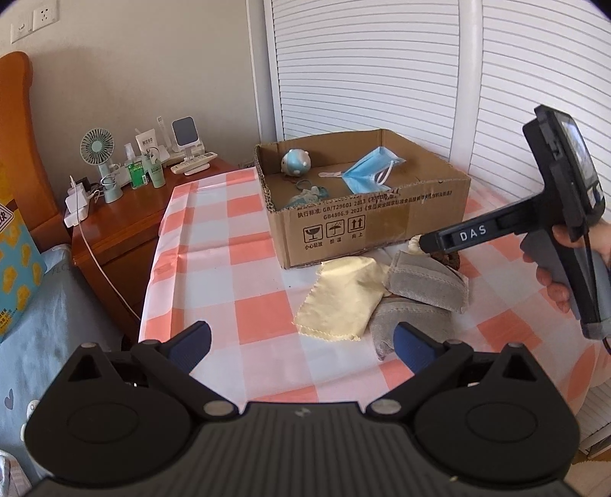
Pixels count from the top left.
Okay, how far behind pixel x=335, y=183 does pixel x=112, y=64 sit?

14.0 centimeters

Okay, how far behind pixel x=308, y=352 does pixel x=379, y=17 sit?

26.1 centimeters

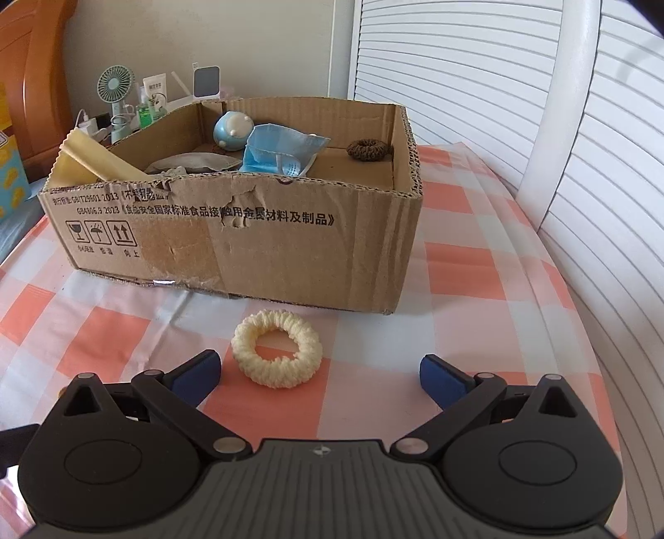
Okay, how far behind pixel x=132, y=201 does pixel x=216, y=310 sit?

3.7 centimeters

